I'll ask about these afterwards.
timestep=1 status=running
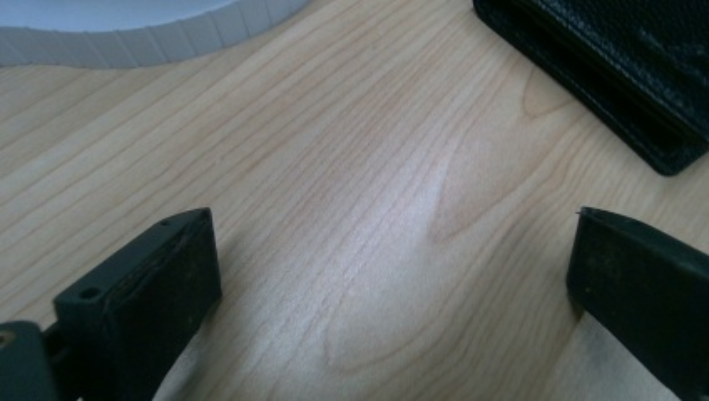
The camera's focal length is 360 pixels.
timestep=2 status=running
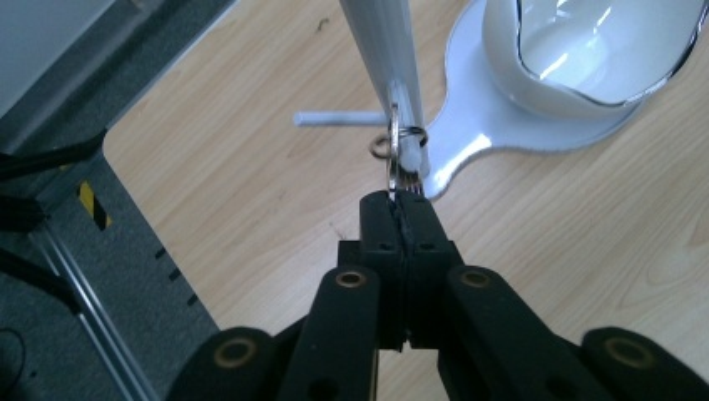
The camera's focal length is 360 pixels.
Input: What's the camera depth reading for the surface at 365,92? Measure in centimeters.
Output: 35.4 centimetres
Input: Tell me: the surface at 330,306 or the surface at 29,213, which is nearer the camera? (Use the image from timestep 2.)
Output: The surface at 330,306
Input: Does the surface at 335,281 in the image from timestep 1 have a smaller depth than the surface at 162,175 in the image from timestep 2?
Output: Yes
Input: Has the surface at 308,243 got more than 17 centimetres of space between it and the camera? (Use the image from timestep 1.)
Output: No
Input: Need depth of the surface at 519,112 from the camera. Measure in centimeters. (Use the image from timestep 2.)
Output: 30.7 centimetres
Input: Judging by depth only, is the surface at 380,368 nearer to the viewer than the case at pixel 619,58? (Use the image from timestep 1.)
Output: Yes
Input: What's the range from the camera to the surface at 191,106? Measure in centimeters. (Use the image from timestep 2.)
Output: 39.7 centimetres
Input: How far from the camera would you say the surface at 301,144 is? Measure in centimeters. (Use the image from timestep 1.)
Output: 11.5 centimetres
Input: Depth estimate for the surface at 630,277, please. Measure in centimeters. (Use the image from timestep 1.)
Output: 6.8 centimetres
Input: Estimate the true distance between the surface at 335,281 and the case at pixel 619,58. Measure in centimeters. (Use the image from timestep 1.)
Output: 10.8 centimetres
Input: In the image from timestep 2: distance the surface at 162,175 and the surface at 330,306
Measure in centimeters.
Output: 38.7 centimetres
